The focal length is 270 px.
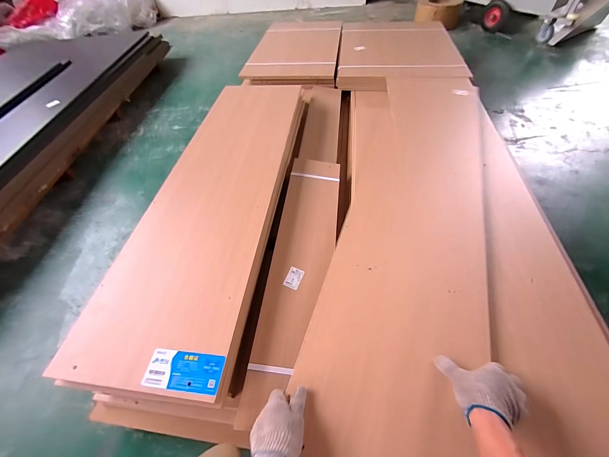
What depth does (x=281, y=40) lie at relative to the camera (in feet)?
6.053

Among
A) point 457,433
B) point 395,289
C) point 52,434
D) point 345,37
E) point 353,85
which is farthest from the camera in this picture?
point 345,37

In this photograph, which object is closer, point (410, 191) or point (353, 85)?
point (410, 191)

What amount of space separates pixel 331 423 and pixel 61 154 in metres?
1.659

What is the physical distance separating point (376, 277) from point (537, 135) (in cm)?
154.3

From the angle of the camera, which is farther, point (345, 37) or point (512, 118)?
point (345, 37)

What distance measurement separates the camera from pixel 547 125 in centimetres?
156.1

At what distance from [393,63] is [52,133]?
1.848 meters

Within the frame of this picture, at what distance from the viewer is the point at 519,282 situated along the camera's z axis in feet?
2.208

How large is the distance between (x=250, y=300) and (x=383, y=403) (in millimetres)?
367

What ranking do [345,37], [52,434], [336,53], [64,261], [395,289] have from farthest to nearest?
[345,37] → [336,53] → [64,261] → [52,434] → [395,289]

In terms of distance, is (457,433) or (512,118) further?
(512,118)

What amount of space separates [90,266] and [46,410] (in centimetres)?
48.6

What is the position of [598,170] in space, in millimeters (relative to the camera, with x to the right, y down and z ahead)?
(1432, -281, 1296)

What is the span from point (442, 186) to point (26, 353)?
147.9 cm

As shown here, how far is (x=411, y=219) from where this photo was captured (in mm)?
816

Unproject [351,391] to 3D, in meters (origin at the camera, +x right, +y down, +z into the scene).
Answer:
(0.093, 0.323, 0.529)

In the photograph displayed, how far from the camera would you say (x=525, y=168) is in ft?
4.450

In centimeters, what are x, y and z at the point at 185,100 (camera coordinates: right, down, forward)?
(-83.9, -90.3, 187.7)

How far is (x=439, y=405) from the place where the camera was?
0.511m

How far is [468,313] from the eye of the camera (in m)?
0.612

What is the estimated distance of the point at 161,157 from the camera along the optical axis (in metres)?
1.524

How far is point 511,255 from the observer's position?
0.706 metres
